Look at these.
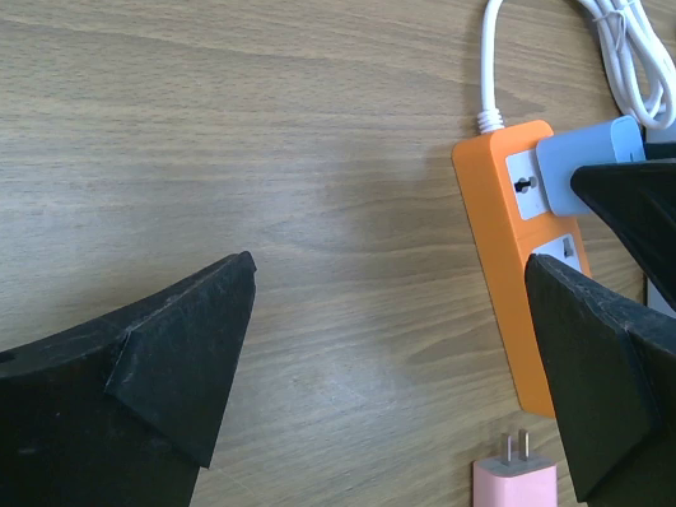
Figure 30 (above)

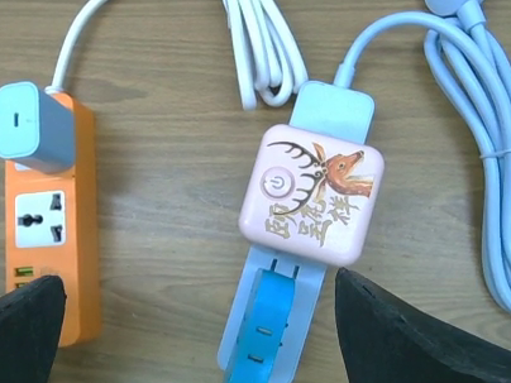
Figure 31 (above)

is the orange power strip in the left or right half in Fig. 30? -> Right.
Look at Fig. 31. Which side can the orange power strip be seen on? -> Left.
